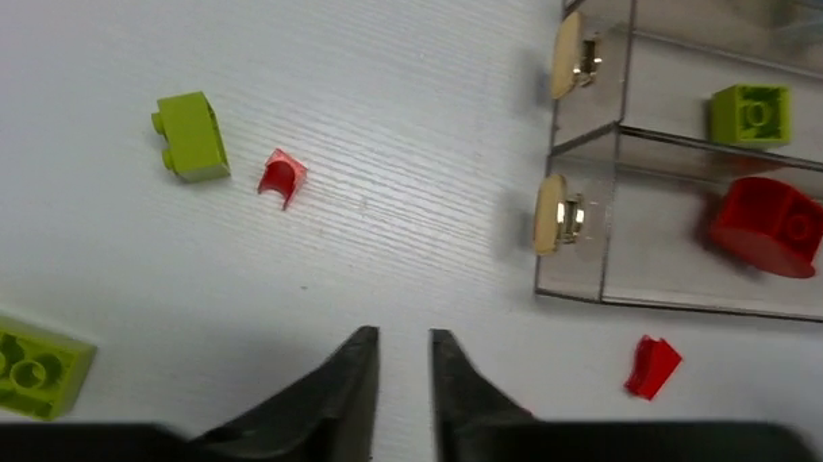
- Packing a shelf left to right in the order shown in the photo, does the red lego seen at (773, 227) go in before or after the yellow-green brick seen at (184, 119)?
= after
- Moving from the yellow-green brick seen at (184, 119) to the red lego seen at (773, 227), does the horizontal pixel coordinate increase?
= yes
